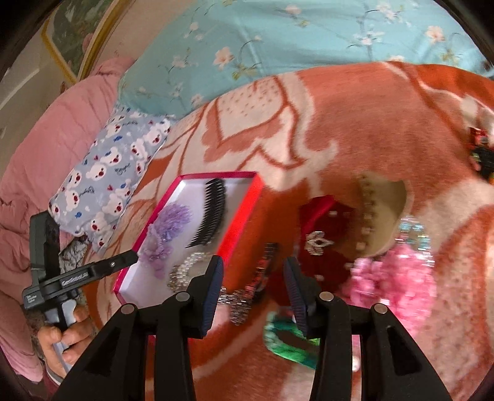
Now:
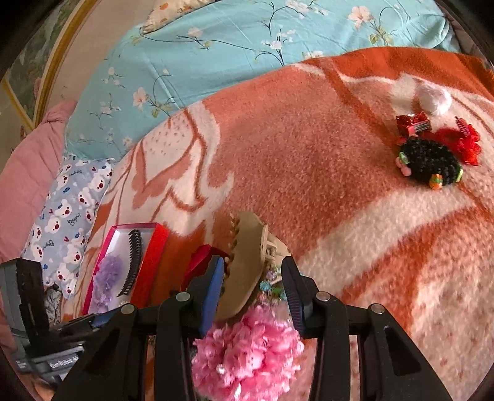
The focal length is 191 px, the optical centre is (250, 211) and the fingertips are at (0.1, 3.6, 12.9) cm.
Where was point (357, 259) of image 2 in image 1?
[455, 218]
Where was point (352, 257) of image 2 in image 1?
[451, 216]
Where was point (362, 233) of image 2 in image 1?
[456, 201]
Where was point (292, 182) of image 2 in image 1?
[399, 157]
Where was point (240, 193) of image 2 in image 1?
[348, 159]
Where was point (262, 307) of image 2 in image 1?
[406, 244]
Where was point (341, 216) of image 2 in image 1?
[441, 187]
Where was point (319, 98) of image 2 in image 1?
[407, 97]
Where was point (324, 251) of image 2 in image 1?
[432, 210]
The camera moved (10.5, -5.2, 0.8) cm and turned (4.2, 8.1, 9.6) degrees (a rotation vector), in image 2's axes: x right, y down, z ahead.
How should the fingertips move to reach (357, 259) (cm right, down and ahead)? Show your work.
Match in image 1: (455, 218)
Lens distortion: too large to triangulate
Depth by eye ≈ 12.2 cm
Right of the camera ≈ 7.9 cm
Down from the camera ≈ 3.6 cm
Offset = (right, down, depth) - fingertips = (7.9, 3.6, 12.2) - (0.1, 3.6, 12.9) = (7.8, 0.0, -0.7) cm
Is that point where the fingertips would close? no
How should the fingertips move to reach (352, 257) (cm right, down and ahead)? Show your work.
Match in image 1: (451, 216)
Lens distortion: too large to triangulate
Depth by eye ≈ 12.6 cm
Right of the camera ≈ 7.7 cm
Down from the camera ≈ 3.4 cm
Offset = (right, down, depth) - fingertips = (7.7, 3.4, 12.6) - (0.1, 3.6, 12.9) = (7.6, -0.2, -0.3) cm
Is that point where the fingertips would close? no
